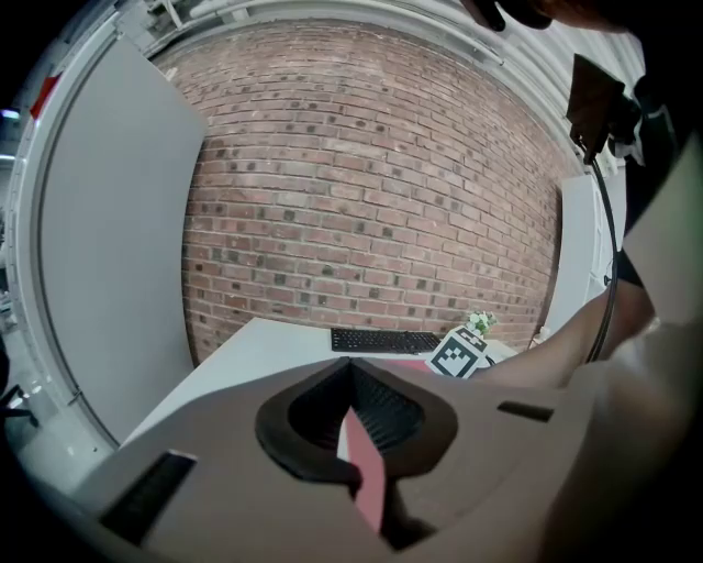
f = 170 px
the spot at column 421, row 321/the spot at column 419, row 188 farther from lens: The spot at column 421, row 321.
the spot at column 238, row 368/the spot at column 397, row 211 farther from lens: The spot at column 397, row 211.
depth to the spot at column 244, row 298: 59 cm.
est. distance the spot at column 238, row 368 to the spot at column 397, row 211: 70 cm.
